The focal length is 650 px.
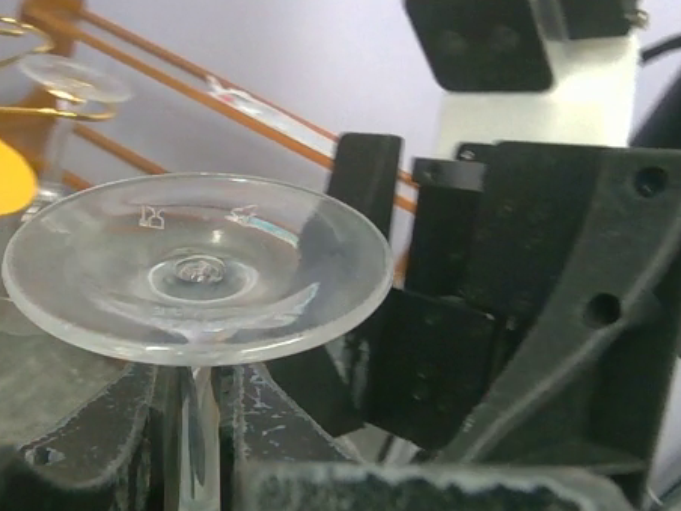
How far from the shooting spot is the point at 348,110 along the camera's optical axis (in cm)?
82.6

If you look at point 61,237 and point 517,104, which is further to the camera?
point 517,104

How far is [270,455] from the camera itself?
0.254 feet

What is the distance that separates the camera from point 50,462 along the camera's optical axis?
2.68 inches

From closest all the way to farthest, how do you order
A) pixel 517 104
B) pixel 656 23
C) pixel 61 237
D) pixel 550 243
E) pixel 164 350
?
pixel 164 350 → pixel 61 237 → pixel 550 243 → pixel 517 104 → pixel 656 23

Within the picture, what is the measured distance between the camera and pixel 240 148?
0.880 m

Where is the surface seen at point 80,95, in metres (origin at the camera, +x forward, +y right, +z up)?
(0.364, -0.153, 0.094)

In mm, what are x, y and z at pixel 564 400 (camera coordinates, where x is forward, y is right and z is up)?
(158, 50, -33)

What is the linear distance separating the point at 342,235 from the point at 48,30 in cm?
65.8

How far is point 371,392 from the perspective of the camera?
221 mm

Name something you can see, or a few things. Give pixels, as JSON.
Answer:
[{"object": "wine glass", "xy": [196, 266]}]

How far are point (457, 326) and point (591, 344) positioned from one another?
0.056 meters

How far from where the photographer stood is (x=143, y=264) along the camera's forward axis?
0.378ft

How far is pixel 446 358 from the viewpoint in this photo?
0.208 metres

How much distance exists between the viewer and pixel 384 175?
0.689 ft

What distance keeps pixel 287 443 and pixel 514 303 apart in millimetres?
127

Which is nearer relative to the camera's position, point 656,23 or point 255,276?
point 255,276

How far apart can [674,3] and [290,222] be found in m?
0.709
